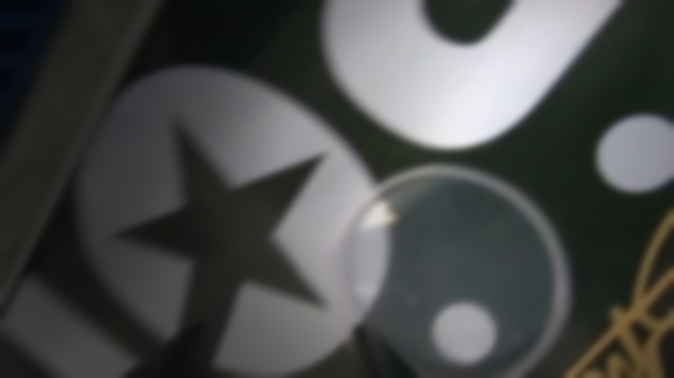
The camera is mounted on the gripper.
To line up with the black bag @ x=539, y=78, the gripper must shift right.
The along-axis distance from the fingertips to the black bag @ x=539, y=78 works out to 0.058m.
